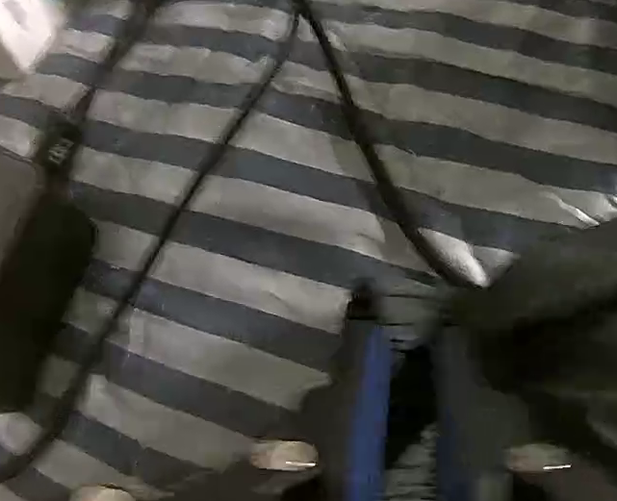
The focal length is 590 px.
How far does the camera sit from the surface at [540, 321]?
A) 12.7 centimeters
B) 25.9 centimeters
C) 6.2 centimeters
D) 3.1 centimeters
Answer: A) 12.7 centimeters
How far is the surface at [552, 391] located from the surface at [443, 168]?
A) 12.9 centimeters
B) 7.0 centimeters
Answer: B) 7.0 centimeters
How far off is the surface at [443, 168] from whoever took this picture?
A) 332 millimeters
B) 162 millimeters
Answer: B) 162 millimeters
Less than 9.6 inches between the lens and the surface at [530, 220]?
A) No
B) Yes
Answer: B) Yes
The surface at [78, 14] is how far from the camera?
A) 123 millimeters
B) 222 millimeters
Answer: B) 222 millimeters
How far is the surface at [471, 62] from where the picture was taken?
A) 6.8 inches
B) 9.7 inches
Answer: A) 6.8 inches
